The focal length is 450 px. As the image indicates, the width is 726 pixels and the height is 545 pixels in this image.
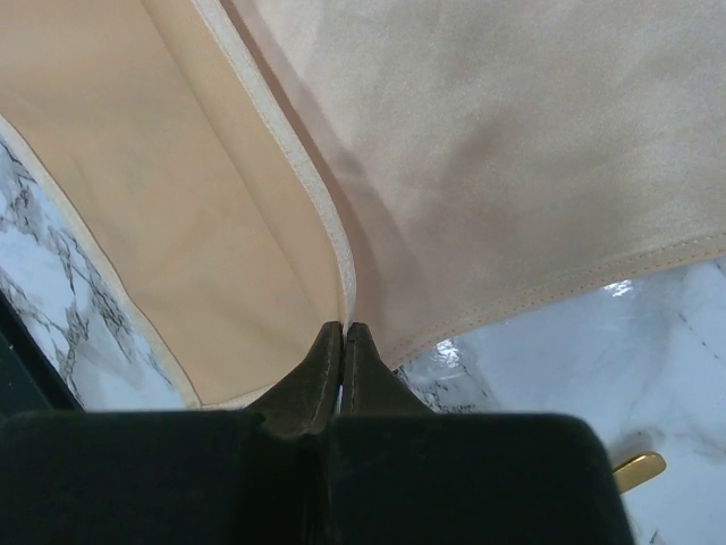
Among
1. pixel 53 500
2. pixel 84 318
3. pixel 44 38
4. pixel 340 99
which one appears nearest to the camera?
pixel 53 500

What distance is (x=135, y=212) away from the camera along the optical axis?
7.73 inches

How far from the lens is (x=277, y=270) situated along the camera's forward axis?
0.614 ft

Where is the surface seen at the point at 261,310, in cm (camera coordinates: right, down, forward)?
(-4.6, 1.6, 19.5)

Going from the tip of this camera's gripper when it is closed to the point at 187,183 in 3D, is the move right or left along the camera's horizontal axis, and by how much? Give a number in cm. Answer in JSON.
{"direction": "left", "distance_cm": 6.8}

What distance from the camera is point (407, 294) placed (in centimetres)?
17.2

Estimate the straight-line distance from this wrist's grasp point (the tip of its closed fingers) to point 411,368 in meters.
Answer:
0.046

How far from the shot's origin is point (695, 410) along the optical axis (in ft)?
0.516

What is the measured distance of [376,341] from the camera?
182mm

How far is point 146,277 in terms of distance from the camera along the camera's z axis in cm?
20.6

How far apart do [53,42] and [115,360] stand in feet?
0.487

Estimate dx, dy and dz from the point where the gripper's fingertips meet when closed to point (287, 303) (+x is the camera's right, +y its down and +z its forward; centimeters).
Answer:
(-2.8, -0.7, 4.2)

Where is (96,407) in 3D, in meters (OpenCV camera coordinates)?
(-0.151, 0.074, 0.248)

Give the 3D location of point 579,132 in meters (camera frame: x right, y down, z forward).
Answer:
(0.066, -0.044, 0.137)

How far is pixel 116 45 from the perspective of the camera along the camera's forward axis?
17.2 cm

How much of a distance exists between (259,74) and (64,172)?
11.0cm

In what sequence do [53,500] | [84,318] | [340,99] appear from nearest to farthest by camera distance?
[53,500]
[340,99]
[84,318]

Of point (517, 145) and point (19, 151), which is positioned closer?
point (517, 145)

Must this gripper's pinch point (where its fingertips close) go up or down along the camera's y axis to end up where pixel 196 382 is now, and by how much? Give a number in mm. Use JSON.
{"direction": "down", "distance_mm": 34}

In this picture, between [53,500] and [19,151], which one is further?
[19,151]

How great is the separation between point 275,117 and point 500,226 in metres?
0.090

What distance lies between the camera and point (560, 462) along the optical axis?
0.102 feet

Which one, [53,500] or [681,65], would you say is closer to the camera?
[53,500]

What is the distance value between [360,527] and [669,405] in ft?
0.570

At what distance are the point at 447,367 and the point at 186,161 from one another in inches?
5.32

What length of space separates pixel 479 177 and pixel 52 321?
229mm

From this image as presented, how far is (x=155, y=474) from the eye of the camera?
31mm
